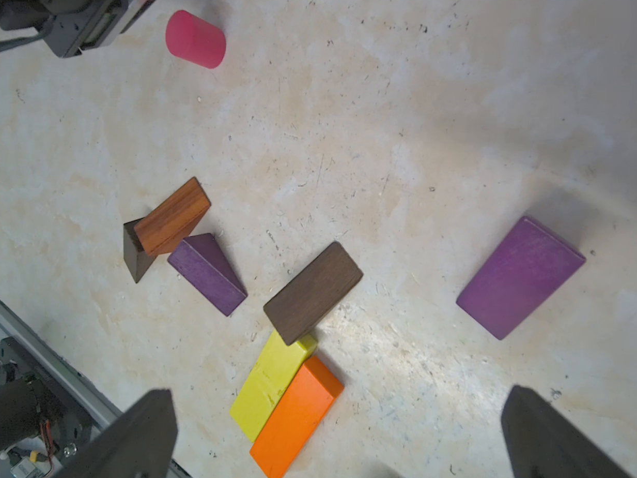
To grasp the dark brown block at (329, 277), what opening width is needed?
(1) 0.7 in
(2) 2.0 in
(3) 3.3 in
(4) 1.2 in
4
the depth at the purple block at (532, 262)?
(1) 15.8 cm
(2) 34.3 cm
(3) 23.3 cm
1
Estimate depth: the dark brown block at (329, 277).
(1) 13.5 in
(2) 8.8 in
2
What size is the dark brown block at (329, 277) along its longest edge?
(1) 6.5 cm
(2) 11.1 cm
1
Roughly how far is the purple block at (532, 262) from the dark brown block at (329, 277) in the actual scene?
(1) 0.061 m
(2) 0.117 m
2
